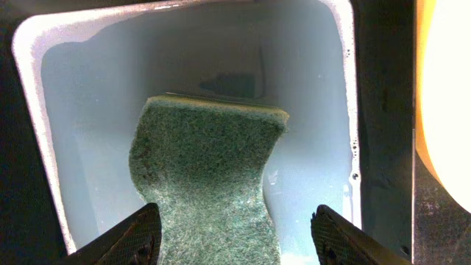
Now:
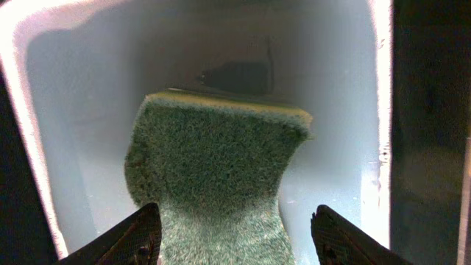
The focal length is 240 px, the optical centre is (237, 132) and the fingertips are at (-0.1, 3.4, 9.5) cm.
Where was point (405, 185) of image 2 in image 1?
[371, 174]
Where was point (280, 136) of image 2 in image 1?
[261, 131]
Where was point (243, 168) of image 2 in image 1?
[231, 158]
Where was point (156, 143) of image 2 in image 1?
[156, 138]
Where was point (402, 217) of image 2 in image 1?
[370, 201]
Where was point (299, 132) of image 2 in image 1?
[277, 127]
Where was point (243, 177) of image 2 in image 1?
[231, 166]
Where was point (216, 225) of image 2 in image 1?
[209, 209]
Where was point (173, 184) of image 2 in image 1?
[171, 173]
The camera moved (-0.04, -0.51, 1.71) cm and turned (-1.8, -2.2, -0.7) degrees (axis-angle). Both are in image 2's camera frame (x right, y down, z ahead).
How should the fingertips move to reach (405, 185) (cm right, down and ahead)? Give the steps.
Match in image 1: (371, 174)
Lens distortion: small
Corrected for the turn = (371, 174) rotated by (1.8, 2.2, 0.7) degrees = (382, 169)
Shift in x = 382 − 405 = -23 px
Pixels from centre = 382 − 237 = 145 px
Depth = (focal length × move right − pixels from centre × move ahead) / shift = (240 × (-0.04) − 145 × 1.71) / (-23) = (-9.6 − 247.95) / (-23) = -257.55 / (-23) = 11.2 cm
Right of the camera = (x − centre x) × depth / focal length = (405 − 237) × 11.2 / 240 = 7.8 cm
Down from the camera = (y − centre y) × depth / focal length = (185 − 132) × 11.2 / 240 = 2.5 cm
From the fingertips = (right, down, depth) − fingertips = (7.8, 2.5, 11.2) − (-0.1, 3.4, 9.5) = (7.9, -0.9, 1.7) cm
If I closed now, would that point be between the fingertips? no
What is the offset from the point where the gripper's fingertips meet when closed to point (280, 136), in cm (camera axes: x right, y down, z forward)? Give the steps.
Match in image 1: (261, 131)
Lens distortion: small
Corrected for the turn = (261, 131) rotated by (1.8, 2.2, 0.7) degrees = (270, 124)
Shift in y = 124 − 136 = -12 px
Pixels from centre = 124 − 132 = -8 px
Depth = (focal length × move down − pixels from centre × move ahead) / shift = (240 × (-0.51) − (-8) × 1.71) / (-12) = (-122.4 − (-13.68)) / (-12) = -108.72 / (-12) = 9.1 cm
Right of the camera = (x − centre x) × depth / focal length = (280 − 237) × 9.1 / 240 = 1.6 cm
Down from the camera = (y − centre y) × depth / focal length = (136 − 132) × 9.1 / 240 = 0.2 cm
From the fingertips = (right, down, depth) − fingertips = (1.6, 0.2, 9.1) − (-0.1, 3.4, 9.5) = (1.7, -3.2, -0.4) cm
If I closed now, would that point be between the fingertips? no
